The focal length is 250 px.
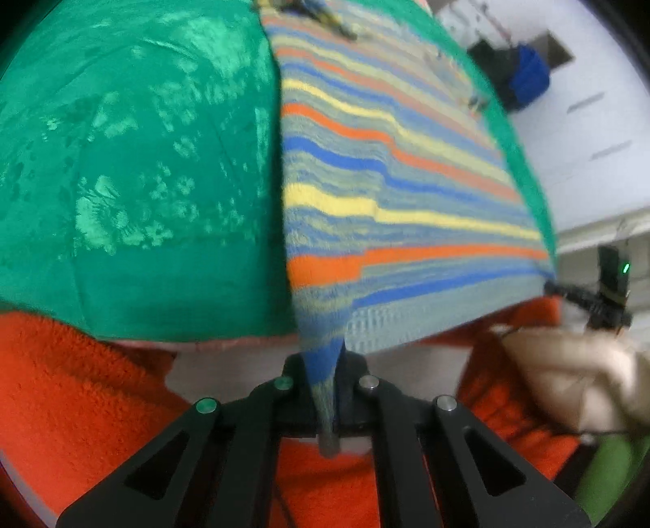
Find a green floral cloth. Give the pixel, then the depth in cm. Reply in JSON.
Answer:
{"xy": [134, 171], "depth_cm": 10.2}

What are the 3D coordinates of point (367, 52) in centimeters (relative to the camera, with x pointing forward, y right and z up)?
(19.3, 4.9, 22.5)

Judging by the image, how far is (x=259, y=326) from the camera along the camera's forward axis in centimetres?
13.1

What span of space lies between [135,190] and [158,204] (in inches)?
0.70

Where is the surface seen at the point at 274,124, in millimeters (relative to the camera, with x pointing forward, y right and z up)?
(136, -29, 85)

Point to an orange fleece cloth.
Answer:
(69,406)

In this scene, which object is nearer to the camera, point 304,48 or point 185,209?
point 185,209

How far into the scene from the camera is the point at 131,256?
0.337ft

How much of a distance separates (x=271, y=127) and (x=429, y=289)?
151 millimetres

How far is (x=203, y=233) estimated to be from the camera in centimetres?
12.0

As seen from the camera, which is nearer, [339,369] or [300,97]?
[339,369]

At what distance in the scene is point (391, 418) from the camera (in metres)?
0.059

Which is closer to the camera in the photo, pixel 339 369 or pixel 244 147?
pixel 339 369

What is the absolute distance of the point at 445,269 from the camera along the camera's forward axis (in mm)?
178

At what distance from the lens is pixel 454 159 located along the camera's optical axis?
0.731 ft

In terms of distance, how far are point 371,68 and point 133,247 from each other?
0.253 meters

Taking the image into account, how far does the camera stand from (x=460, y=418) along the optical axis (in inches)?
2.21

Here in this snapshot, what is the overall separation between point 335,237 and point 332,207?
1.7 cm

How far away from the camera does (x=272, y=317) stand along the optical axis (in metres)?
0.134
